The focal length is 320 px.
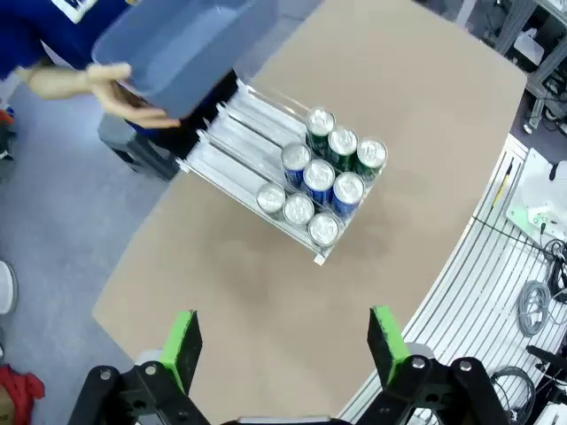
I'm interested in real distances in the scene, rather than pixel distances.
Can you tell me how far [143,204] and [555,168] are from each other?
1817mm

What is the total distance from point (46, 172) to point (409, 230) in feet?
7.49

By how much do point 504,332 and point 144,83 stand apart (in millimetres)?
1006

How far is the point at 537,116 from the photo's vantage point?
1434 mm

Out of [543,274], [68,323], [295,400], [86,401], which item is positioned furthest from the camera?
[68,323]

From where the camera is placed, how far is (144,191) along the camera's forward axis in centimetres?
167.7

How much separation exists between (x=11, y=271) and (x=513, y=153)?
9.119ft

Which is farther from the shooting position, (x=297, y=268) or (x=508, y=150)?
(x=508, y=150)

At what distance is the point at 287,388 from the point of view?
598 millimetres

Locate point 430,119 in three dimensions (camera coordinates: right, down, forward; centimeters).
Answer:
(33.1, -21.6, 65.8)

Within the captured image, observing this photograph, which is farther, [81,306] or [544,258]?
[81,306]

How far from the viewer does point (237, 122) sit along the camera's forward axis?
0.70 meters

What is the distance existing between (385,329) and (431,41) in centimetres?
83.1

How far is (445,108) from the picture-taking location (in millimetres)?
658

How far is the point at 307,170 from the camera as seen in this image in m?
0.52

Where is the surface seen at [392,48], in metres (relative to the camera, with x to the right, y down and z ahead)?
(0.268, -0.416, 0.696)

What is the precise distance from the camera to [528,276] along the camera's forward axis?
692mm

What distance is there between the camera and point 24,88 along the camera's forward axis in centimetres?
202.8

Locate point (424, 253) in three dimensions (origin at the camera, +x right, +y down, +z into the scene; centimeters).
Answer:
(28.8, 8.1, 61.4)

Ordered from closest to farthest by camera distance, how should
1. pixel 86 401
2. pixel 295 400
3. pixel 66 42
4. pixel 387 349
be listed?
pixel 86 401 < pixel 387 349 < pixel 66 42 < pixel 295 400

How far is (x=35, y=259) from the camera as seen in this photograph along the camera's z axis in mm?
1677

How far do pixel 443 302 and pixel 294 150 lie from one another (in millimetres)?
533

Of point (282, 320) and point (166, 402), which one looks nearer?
point (166, 402)
